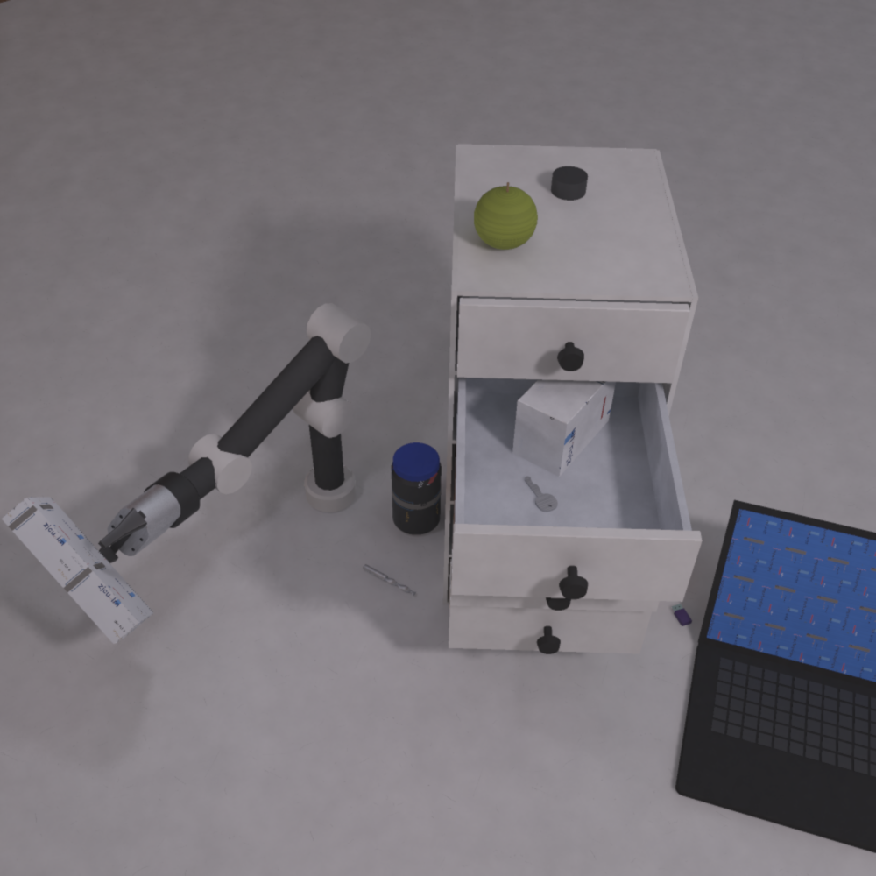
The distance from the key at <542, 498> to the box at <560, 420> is 8.9 centimeters.
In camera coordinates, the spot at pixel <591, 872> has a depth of 110.8 centimeters.
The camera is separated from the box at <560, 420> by 103.6 centimeters.
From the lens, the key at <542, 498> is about 106.5 centimeters away.
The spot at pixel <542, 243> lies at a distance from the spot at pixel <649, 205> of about 14.9 centimeters.
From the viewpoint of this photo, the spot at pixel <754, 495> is 151.6 centimeters away.
